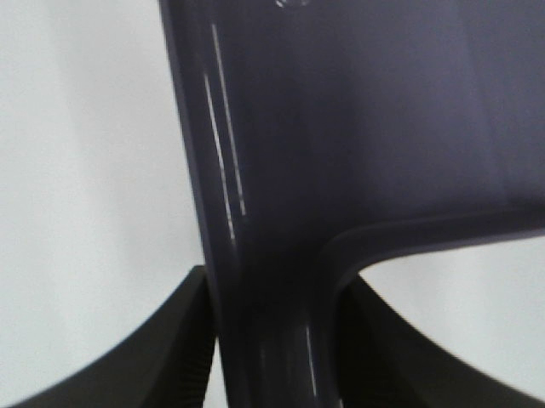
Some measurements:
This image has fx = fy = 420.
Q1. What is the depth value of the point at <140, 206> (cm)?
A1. about 22.2 cm

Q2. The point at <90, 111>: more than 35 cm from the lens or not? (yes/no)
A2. no

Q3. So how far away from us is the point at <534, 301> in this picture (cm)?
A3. about 23.6 cm

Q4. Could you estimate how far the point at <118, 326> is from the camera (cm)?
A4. about 22.3 cm

